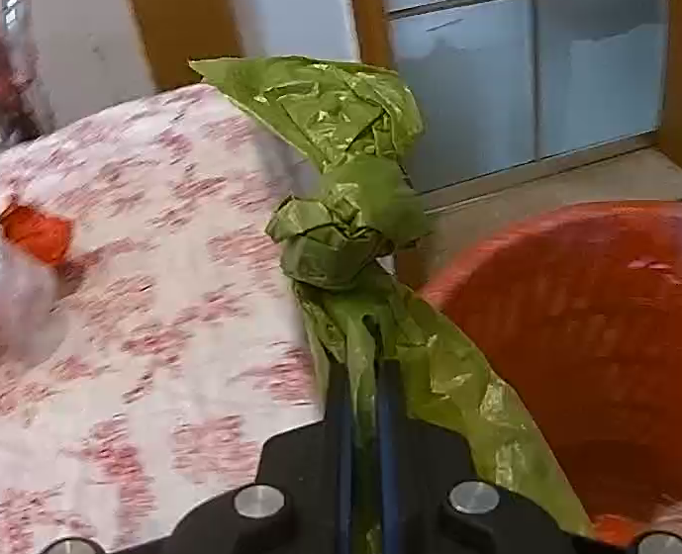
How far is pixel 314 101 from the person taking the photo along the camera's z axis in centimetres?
16.8

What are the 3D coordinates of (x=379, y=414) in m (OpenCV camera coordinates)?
(0.007, 0.024, 0.105)

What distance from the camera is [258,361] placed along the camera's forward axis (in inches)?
11.85

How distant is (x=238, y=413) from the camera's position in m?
0.277

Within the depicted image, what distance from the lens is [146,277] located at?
14.55 inches

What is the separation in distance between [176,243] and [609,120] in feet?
5.269

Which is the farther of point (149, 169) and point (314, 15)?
point (314, 15)

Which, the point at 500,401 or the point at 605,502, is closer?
the point at 500,401

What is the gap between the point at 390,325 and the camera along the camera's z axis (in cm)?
13.1

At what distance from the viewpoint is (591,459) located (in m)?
0.460

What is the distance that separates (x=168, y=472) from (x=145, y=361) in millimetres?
76

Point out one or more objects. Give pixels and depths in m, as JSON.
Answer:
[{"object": "green bag", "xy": [355, 202], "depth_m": 0.131}, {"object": "basket", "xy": [663, 379], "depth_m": 0.402}]

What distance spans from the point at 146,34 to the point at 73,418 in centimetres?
81.9

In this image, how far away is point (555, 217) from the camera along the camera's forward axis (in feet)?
1.167

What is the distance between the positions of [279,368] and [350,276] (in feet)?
0.560

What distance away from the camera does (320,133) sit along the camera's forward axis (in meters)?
0.158

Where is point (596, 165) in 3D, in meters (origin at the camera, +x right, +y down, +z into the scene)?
(0.769, -0.328, 1.698)

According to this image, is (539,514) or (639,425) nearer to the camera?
(539,514)
